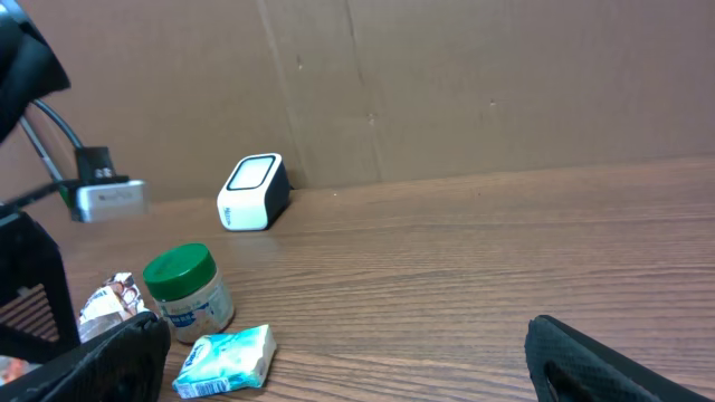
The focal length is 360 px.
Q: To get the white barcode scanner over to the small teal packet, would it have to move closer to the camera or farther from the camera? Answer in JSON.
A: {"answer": "closer"}
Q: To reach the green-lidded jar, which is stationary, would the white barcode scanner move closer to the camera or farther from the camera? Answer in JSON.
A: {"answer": "closer"}
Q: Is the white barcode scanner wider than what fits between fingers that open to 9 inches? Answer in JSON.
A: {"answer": false}
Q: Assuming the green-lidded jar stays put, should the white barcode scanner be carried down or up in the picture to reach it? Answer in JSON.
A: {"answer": "down"}
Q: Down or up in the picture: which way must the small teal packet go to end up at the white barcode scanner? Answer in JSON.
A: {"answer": "up"}
